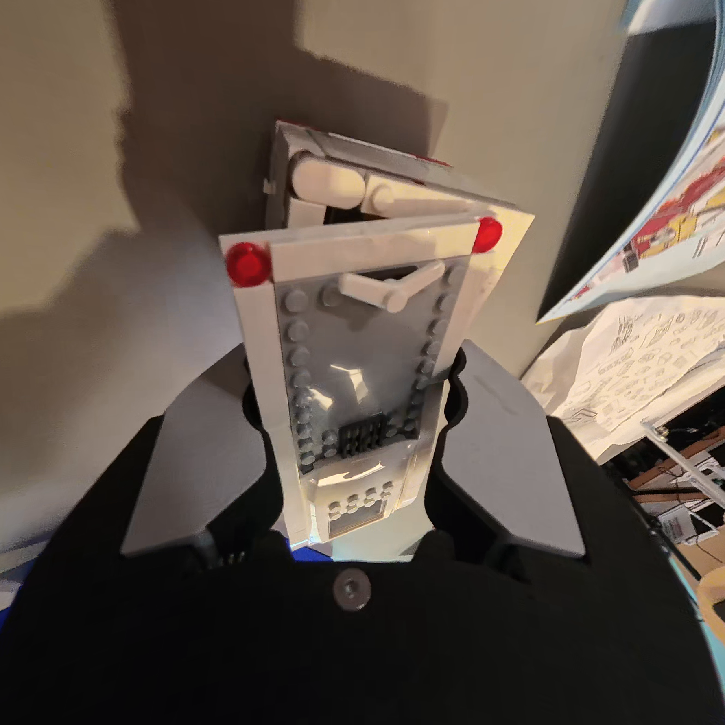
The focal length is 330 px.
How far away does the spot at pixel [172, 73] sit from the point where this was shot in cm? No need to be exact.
10
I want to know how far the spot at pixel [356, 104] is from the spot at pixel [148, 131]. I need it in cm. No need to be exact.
7
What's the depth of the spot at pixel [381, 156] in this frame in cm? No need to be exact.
10
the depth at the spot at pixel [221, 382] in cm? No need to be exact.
10
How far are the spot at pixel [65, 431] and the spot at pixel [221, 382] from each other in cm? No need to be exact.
15
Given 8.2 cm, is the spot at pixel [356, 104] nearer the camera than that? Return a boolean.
False
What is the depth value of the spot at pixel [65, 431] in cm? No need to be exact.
18
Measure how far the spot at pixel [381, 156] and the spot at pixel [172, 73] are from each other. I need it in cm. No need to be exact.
7
